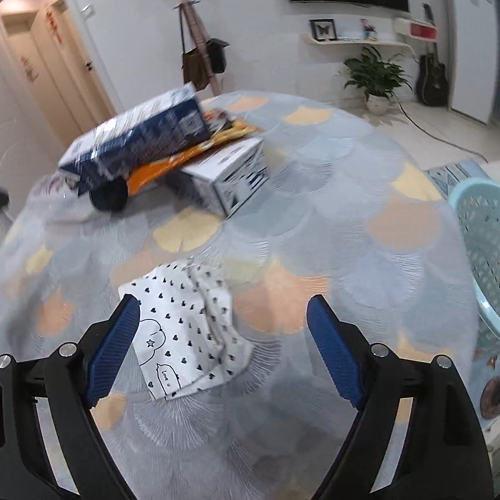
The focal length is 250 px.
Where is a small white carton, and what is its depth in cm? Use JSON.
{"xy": [226, 175], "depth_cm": 16.6}
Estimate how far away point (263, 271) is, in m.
0.15
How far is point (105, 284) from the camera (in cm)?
18.1
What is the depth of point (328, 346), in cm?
8.4
